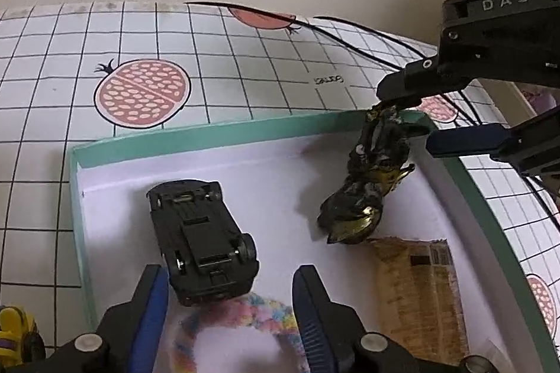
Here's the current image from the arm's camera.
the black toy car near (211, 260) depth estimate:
13.9 cm
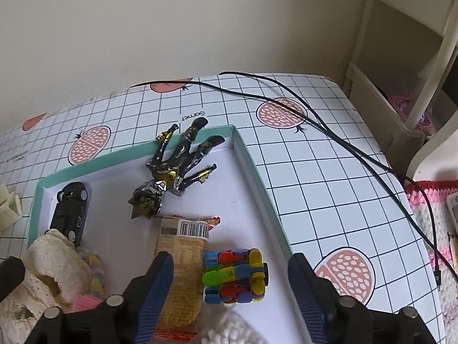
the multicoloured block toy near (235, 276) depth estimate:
13.8 cm
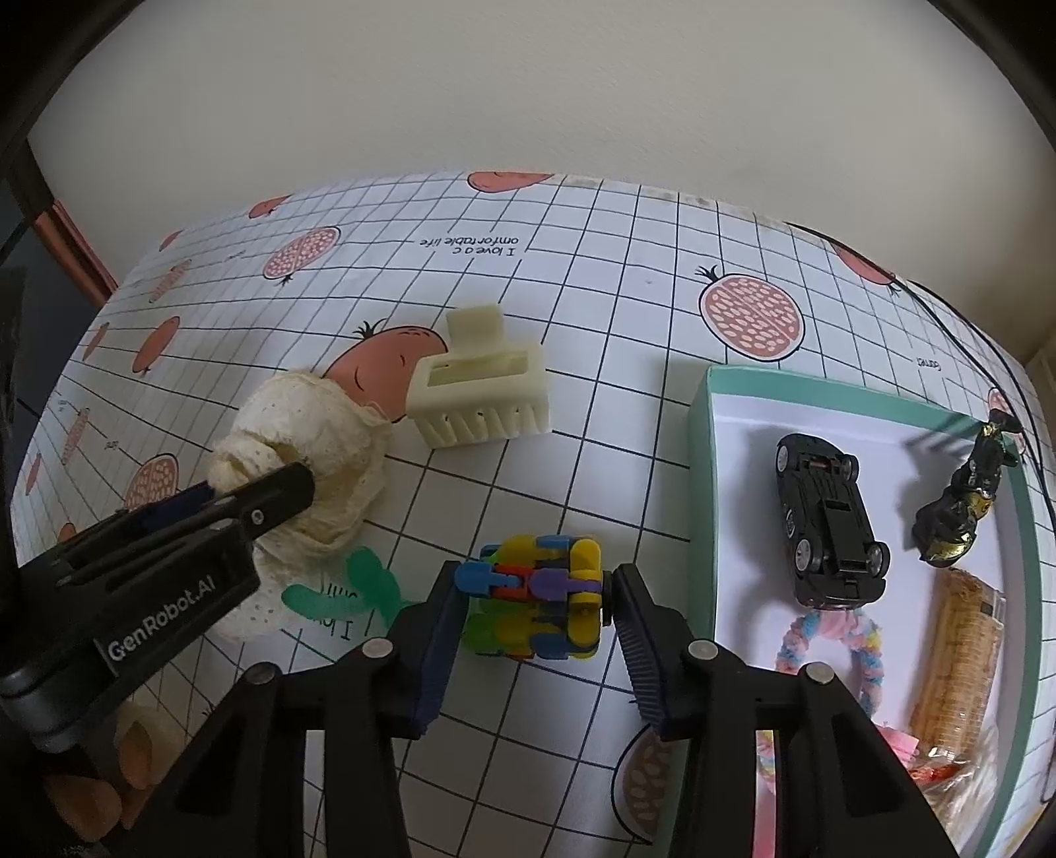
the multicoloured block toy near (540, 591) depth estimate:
10.0 cm
